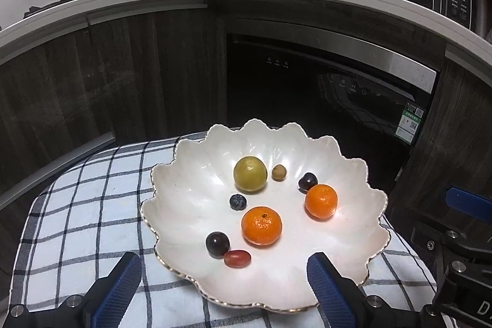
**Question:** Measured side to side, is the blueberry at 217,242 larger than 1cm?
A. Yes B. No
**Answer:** A.

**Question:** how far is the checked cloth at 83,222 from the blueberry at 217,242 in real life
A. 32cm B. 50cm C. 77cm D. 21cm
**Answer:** D.

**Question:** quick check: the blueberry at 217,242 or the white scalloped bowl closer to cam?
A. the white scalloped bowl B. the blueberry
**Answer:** B.

